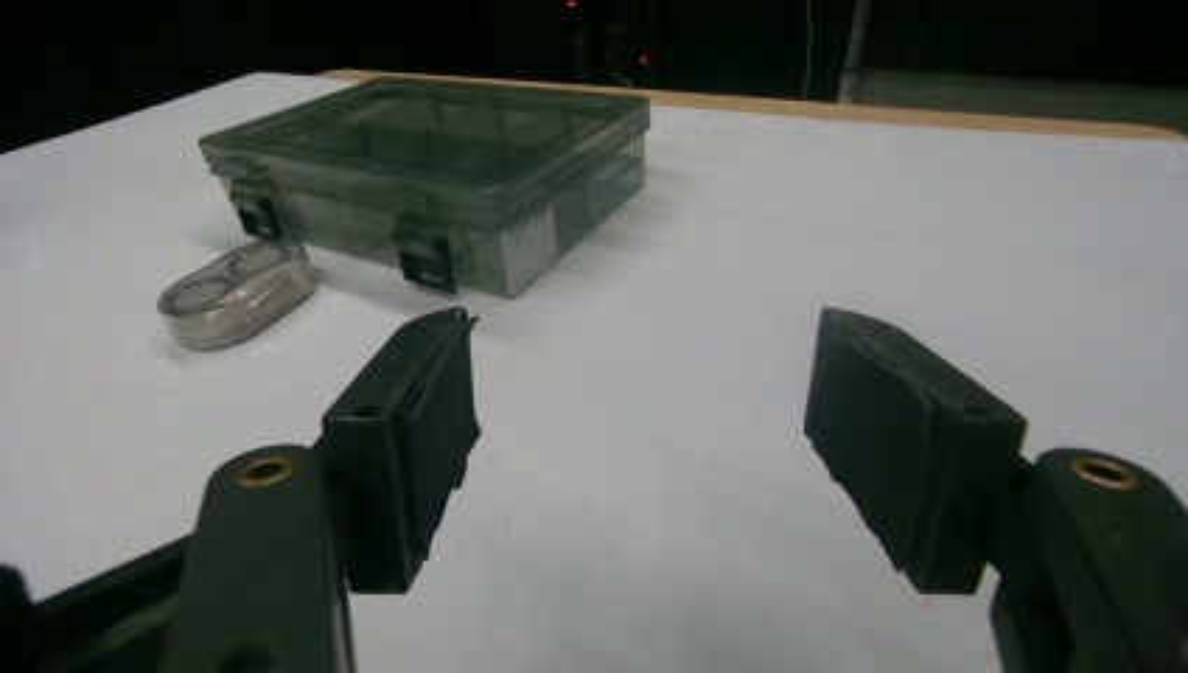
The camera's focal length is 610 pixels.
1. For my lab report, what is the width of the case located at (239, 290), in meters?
Roughly 0.06 m.
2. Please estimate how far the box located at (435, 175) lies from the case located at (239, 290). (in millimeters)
roughly 93 mm
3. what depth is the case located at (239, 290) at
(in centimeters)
Close to 25 cm.
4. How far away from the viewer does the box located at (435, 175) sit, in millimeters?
The box located at (435, 175) sits about 241 mm away.
